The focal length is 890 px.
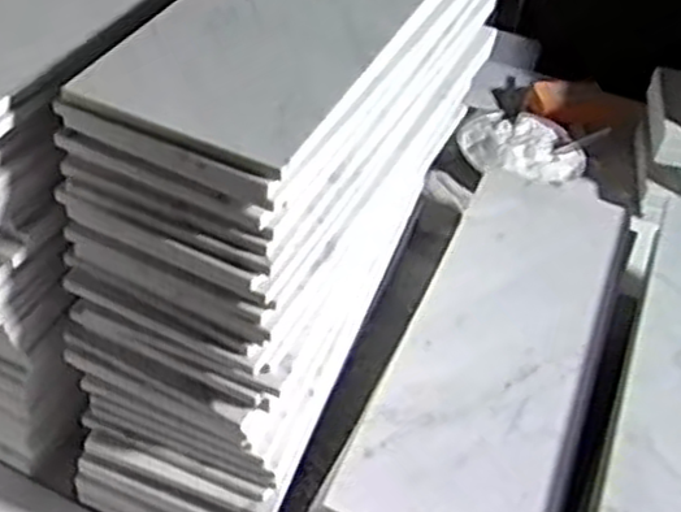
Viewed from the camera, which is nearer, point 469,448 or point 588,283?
point 469,448

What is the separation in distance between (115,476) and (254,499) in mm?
120

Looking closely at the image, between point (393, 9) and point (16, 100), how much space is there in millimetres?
274

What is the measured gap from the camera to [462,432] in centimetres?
71.5

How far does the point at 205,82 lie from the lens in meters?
0.553

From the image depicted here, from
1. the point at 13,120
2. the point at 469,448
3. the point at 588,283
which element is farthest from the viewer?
the point at 588,283

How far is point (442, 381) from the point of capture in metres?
0.736

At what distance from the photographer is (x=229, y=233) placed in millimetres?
542

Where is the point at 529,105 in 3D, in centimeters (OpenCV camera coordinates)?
(24.5, -19.6, 117.4)

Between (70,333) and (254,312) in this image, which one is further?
(70,333)

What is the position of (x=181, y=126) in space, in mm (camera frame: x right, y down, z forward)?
(-94, -76, 517)

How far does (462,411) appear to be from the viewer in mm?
728

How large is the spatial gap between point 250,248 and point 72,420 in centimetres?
24.7

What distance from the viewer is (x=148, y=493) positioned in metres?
0.691

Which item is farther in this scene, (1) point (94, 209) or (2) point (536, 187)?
(2) point (536, 187)

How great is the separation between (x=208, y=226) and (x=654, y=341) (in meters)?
0.440

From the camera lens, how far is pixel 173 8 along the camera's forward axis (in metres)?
0.610

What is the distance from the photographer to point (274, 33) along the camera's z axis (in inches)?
23.68

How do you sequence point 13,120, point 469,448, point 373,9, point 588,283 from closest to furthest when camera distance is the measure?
point 13,120, point 373,9, point 469,448, point 588,283

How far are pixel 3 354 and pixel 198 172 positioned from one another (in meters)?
0.259

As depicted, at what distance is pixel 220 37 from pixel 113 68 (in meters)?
0.085

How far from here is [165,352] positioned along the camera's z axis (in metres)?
0.611

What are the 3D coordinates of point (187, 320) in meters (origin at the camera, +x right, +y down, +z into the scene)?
(-0.101, 0.042, 0.587)
